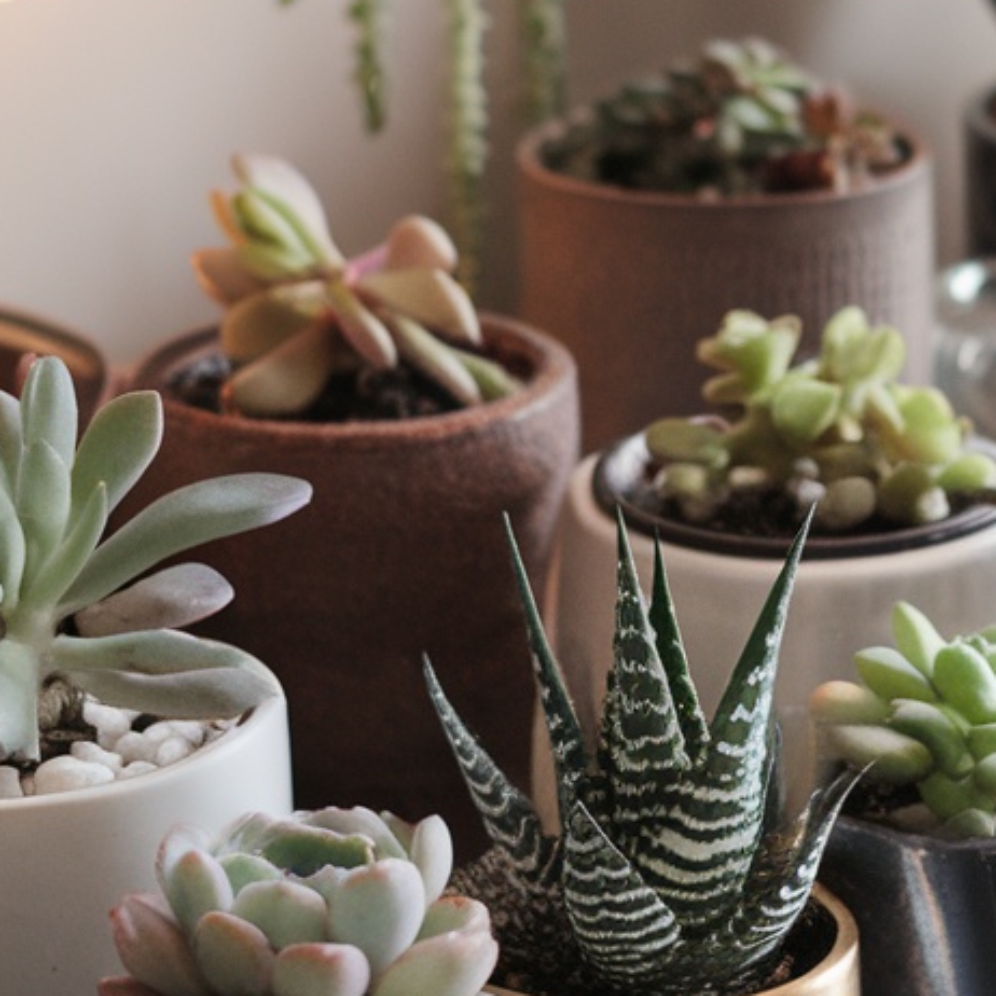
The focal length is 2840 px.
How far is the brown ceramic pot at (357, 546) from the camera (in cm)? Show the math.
Opposite edges: (513, 321), (513, 777)
Real size ≈ 12.7 cm
Size in pixels = 777 - 321 = 456 px
Depth = focal length · real size / size in pixels = 2840 · 12.7 / 456 = 79.1 cm
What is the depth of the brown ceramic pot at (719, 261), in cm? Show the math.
Opposite edges: (522, 292), (932, 292)
Real size ≈ 14.1 cm
Size in pixels = 932 - 522 = 410 px
Depth = focal length · real size / size in pixels = 2840 · 14.1 / 410 = 97.7 cm
